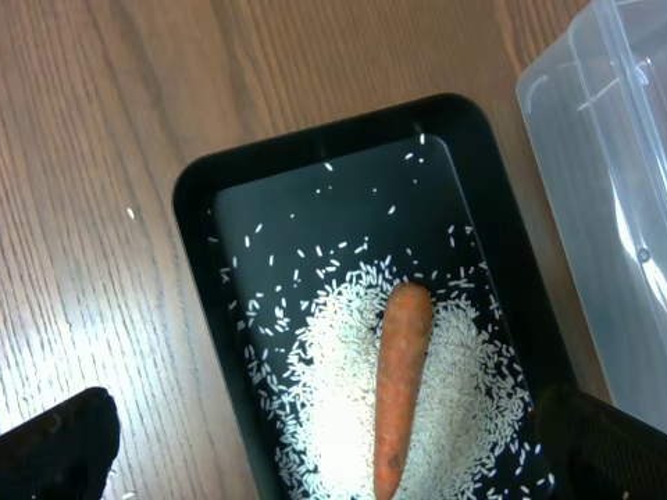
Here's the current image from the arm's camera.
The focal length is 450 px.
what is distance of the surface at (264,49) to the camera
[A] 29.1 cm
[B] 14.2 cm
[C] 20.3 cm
A
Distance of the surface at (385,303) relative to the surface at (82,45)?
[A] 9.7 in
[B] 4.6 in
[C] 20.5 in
A
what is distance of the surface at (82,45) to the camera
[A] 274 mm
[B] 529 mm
A
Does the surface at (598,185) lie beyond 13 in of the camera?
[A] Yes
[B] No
B
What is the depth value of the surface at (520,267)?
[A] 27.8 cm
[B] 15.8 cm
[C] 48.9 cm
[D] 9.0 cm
A
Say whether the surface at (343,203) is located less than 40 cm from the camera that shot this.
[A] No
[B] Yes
B
